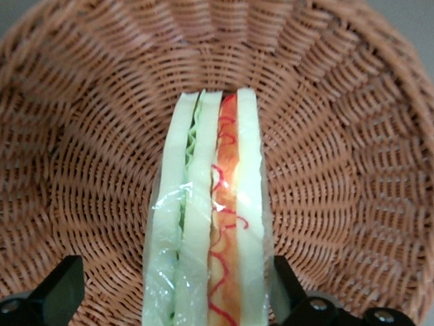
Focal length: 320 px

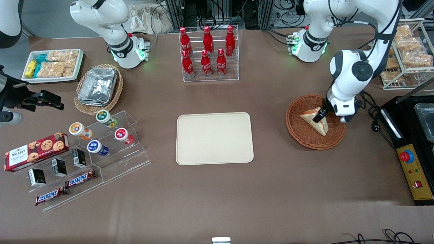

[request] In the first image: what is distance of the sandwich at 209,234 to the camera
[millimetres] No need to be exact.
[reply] Roughly 139 millimetres
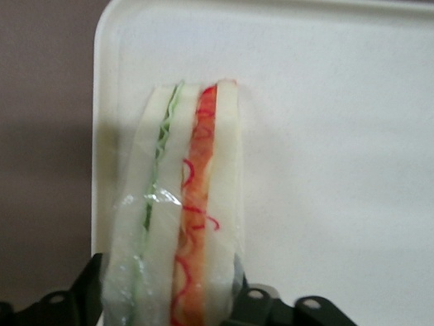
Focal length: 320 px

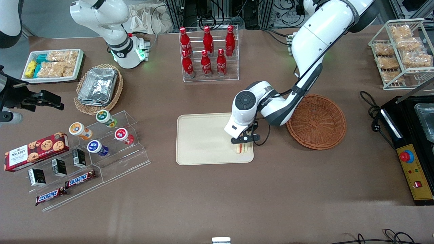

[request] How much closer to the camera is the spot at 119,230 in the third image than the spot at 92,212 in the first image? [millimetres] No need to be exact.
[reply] 95 millimetres
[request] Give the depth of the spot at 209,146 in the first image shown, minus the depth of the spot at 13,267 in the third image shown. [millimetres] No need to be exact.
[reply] -45 millimetres
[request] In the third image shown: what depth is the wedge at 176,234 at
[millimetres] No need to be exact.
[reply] Roughly 127 millimetres
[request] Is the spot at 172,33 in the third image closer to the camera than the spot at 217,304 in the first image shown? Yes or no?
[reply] No
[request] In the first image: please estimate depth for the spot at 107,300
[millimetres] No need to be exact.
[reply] Roughly 237 millimetres
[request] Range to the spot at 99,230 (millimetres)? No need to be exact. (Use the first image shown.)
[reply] Roughly 229 millimetres
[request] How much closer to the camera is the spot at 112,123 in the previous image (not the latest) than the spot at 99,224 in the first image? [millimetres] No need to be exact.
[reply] 33 millimetres
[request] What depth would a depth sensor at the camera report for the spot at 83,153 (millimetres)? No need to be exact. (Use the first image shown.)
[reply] Roughly 216 millimetres
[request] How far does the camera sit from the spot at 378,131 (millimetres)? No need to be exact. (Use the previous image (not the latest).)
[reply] Roughly 198 millimetres
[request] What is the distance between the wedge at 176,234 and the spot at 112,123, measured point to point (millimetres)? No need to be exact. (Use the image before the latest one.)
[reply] Roughly 98 millimetres
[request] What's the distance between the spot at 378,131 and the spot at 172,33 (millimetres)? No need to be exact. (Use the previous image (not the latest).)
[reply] Roughly 137 millimetres
